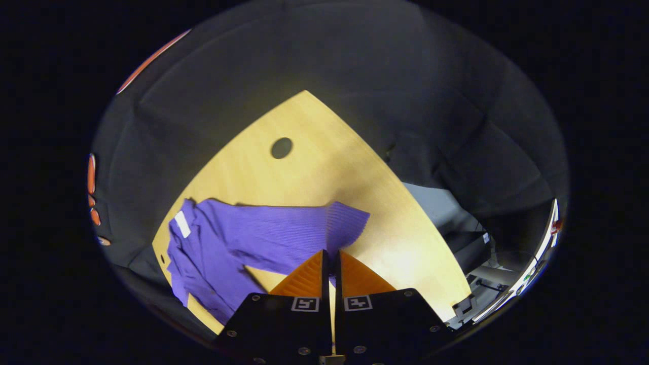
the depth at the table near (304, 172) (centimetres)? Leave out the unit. 29.8
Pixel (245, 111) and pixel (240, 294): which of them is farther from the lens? pixel (245, 111)
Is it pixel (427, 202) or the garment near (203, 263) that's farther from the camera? pixel (427, 202)
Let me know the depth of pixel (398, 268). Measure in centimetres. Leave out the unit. 21.2
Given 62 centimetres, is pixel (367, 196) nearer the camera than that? yes
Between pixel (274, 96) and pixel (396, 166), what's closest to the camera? pixel (274, 96)
